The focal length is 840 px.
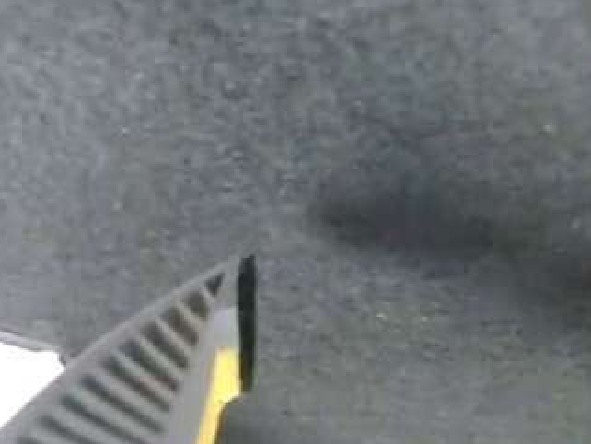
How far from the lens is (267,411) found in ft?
0.632

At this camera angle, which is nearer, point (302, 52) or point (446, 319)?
point (302, 52)

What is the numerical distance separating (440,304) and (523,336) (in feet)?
0.051

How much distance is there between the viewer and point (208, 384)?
10.7 cm

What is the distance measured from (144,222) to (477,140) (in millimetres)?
63

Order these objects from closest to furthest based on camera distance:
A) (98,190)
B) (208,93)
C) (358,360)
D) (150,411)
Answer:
(150,411) → (208,93) → (98,190) → (358,360)

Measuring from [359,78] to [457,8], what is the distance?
17 millimetres

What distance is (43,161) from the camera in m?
0.142

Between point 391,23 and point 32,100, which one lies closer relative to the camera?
point 391,23

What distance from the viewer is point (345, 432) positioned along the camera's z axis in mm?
191

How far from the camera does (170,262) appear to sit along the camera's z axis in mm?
156

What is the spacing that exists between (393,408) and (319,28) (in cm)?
9.6

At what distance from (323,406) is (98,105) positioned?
0.289 feet

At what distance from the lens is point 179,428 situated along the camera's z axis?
0.324 ft

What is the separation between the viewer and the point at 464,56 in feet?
0.346

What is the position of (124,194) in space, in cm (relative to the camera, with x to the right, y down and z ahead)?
(-2.9, -0.5, 14.4)

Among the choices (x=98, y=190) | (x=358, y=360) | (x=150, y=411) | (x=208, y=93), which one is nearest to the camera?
(x=150, y=411)

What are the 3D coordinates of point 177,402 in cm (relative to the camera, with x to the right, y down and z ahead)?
(-1.4, 2.1, 10.2)

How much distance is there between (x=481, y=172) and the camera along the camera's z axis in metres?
0.120

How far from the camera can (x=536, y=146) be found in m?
0.114

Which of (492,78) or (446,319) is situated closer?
(492,78)

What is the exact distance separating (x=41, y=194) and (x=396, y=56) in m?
0.074

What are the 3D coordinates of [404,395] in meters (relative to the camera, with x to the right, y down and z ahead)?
(0.022, 0.035, 0.173)
